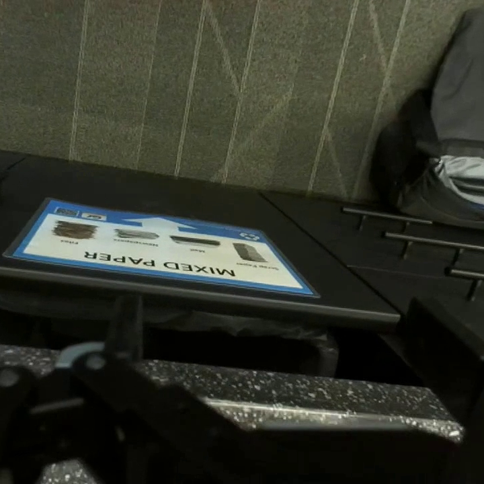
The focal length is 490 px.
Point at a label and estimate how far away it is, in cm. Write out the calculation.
Position in the image: (80, 236)
Opposite edges: (25, 227), (289, 265)
Span in the image = sqrt((289 - 25)**2 + (265 - 227)**2) = 267 px
Actual span ~ 28.6 cm
Depth = focal length * actual span / span in the image = 490 * 28.6 / 267 = 52.5 cm
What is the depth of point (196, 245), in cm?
55.6
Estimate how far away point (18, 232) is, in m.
0.490
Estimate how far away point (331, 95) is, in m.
1.051
